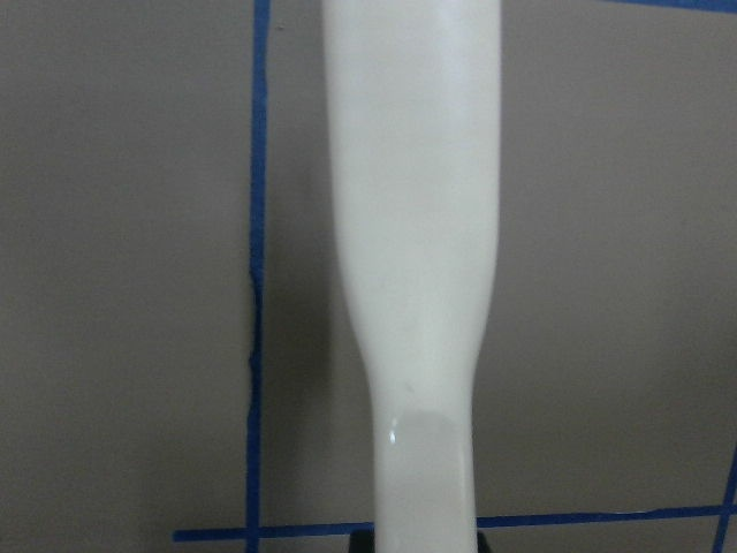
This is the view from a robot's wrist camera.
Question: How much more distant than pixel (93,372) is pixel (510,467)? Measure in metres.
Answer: Looks like 0.057 metres.

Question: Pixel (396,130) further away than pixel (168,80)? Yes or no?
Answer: No

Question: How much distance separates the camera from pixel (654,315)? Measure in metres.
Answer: 0.412 metres.

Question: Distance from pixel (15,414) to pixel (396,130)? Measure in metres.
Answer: It comes to 0.371 metres.

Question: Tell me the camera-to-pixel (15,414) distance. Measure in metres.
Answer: Somewhere near 0.368 metres.

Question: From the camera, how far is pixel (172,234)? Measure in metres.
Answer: The depth is 0.355 metres.

